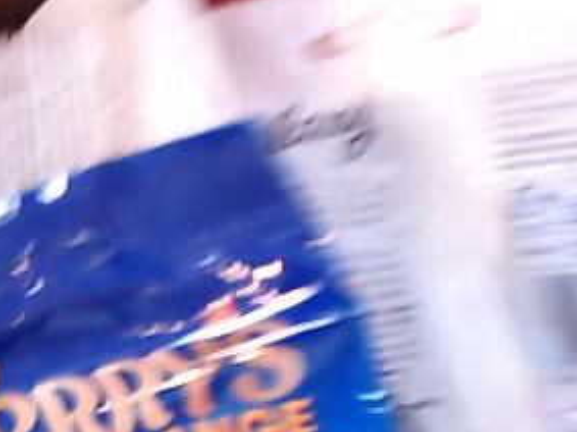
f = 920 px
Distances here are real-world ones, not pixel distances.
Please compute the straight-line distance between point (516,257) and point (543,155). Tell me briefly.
Close to 2.4 cm.
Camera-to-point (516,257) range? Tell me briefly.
It's 20.6 cm away.
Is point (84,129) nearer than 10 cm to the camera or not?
No.
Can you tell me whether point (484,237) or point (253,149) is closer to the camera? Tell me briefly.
Point (253,149) is in front.
